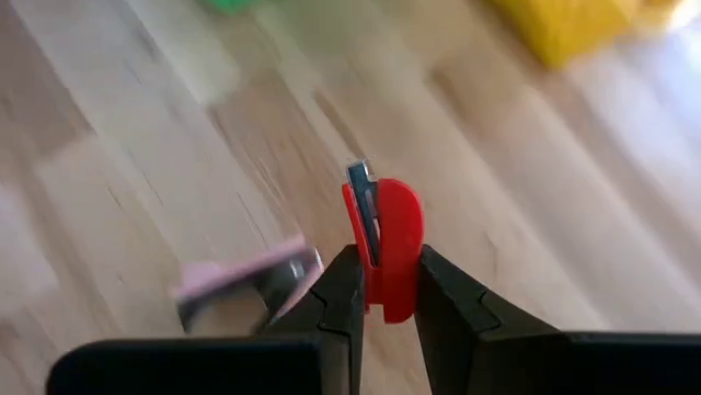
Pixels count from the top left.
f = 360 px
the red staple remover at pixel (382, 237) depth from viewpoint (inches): 4
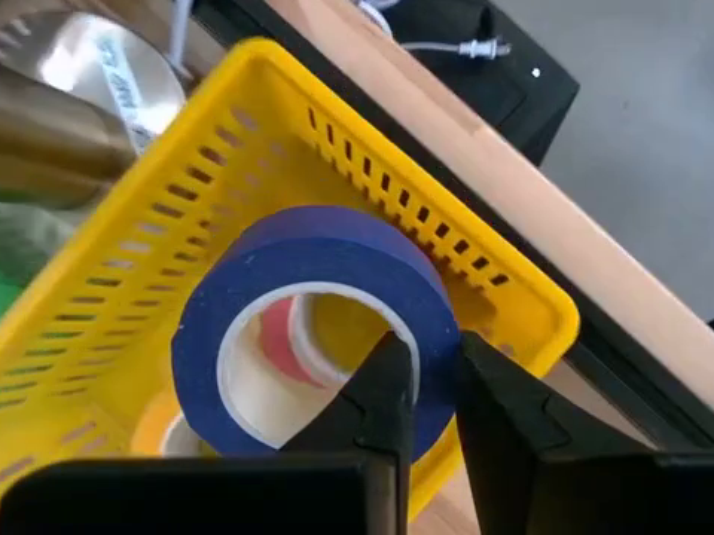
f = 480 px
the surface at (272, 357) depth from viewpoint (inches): 5
